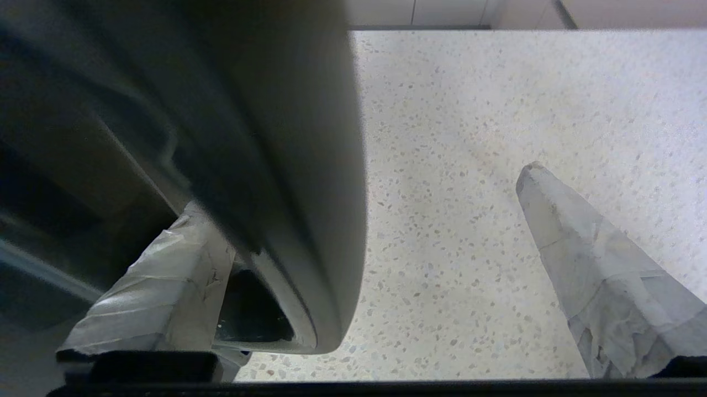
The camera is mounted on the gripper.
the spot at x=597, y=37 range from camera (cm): 31.3
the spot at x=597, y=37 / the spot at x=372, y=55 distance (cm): 20.4
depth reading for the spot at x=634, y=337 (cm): 6.6
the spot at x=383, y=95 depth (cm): 27.0
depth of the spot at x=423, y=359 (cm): 17.9
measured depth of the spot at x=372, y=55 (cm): 29.5
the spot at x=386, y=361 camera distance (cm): 17.9
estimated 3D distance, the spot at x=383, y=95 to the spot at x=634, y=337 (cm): 23.2
